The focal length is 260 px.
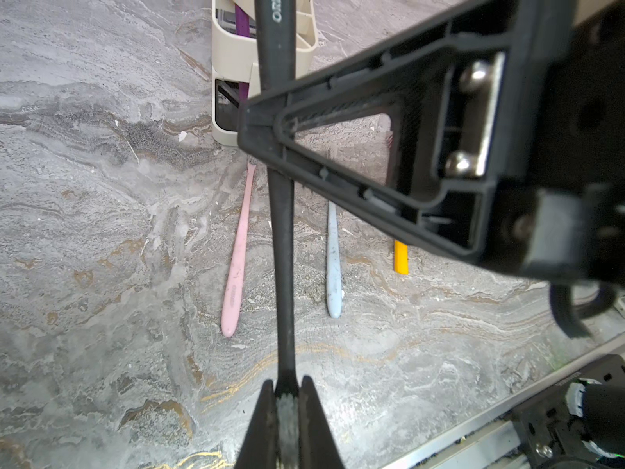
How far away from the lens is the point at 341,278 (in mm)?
279

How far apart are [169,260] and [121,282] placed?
4.1 centimetres

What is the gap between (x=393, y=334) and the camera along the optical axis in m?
0.280

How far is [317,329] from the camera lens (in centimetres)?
25.3

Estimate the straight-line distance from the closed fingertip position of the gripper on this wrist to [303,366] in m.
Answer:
0.156

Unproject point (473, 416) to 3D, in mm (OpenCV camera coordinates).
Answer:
(164, 176, 284)

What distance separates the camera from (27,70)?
0.763 feet

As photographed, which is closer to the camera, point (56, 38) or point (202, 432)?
point (202, 432)

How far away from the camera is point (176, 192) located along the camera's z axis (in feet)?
0.808

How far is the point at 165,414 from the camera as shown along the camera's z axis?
0.627 ft

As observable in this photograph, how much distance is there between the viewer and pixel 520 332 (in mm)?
341

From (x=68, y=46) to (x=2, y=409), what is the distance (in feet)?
1.035

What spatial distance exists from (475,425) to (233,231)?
1.007 feet

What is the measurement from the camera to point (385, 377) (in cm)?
26.3

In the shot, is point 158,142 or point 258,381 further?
point 158,142

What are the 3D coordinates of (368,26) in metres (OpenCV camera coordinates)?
(0.085, -0.305, 0.429)

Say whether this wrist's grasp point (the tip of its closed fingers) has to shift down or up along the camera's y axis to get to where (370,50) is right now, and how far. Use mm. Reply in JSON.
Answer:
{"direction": "up", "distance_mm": 101}

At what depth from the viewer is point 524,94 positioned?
2.85 inches

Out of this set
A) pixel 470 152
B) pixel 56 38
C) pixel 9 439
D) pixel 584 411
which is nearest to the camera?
pixel 470 152

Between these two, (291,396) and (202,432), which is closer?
(291,396)

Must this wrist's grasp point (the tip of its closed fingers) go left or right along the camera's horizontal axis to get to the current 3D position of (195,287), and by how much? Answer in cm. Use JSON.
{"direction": "left", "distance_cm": 9.7}

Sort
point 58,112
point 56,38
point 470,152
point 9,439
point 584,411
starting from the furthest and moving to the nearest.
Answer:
point 584,411, point 56,38, point 58,112, point 9,439, point 470,152

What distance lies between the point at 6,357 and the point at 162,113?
9.24 inches

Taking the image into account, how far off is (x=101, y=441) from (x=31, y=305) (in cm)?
11.0

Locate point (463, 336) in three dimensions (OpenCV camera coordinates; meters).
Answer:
(0.166, 0.107, 0.309)

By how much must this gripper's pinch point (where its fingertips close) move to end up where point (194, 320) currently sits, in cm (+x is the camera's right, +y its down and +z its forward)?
(-9.4, 1.8, 12.4)

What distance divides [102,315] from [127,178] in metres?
0.118
